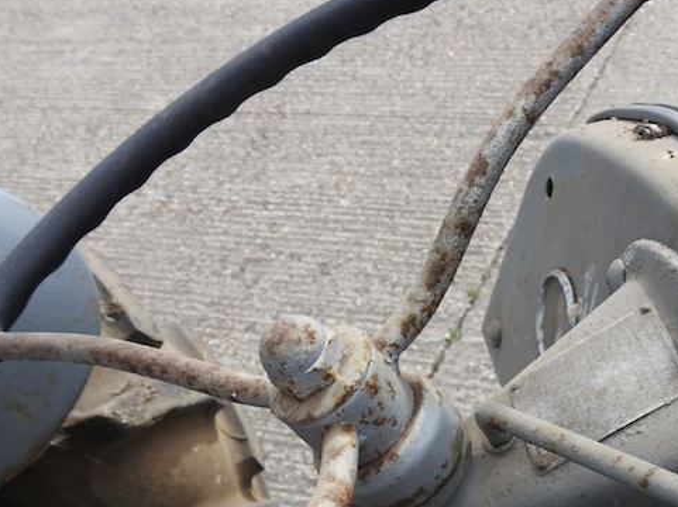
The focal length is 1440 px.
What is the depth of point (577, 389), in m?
0.664
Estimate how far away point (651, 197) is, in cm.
71.0
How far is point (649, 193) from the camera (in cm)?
71.3
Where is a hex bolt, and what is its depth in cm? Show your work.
Position in the image: (300, 355)
Opposite edges: (264, 335), (336, 373)
Span in pixels = √((336 - 264)² + (373 - 335)²) = 81 px
True span ≈ 3.0 cm
Distance from the camera = focal length · true span / span in pixels = 1440 · 3.0 / 81 = 53.3 cm
